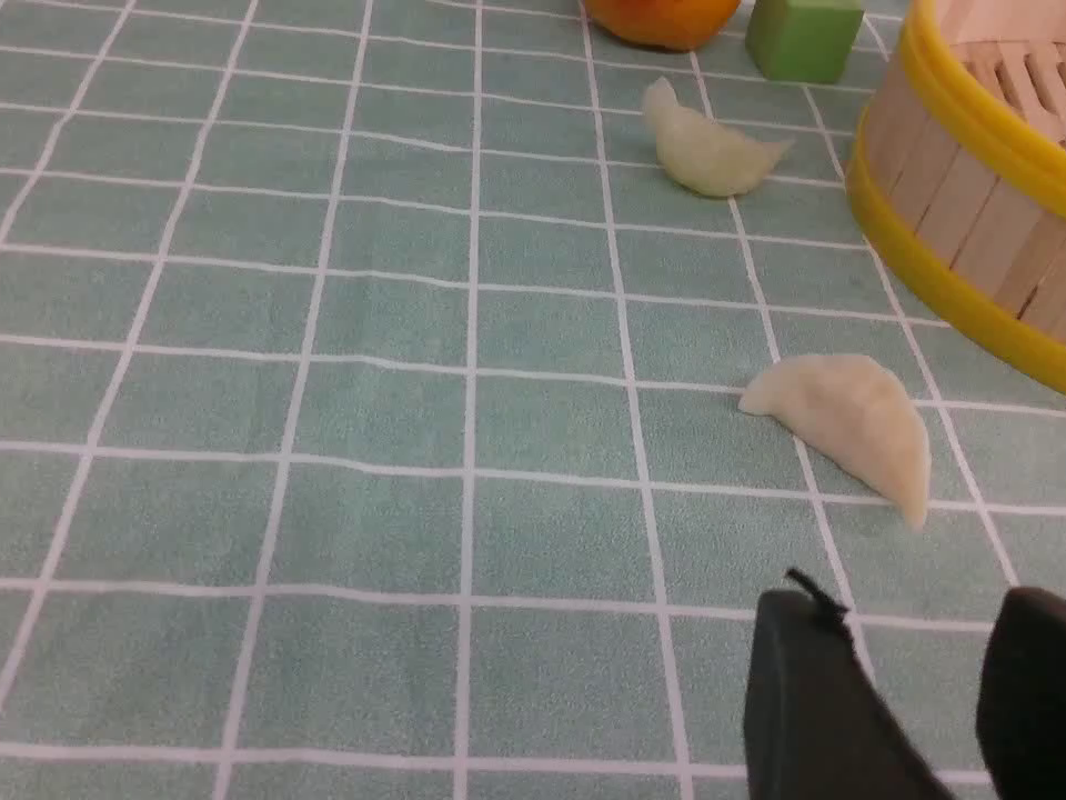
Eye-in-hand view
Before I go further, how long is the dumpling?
It's about 5.2 cm long.
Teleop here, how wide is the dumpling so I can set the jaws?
2.9 cm or so.
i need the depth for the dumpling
About 27.5 cm.
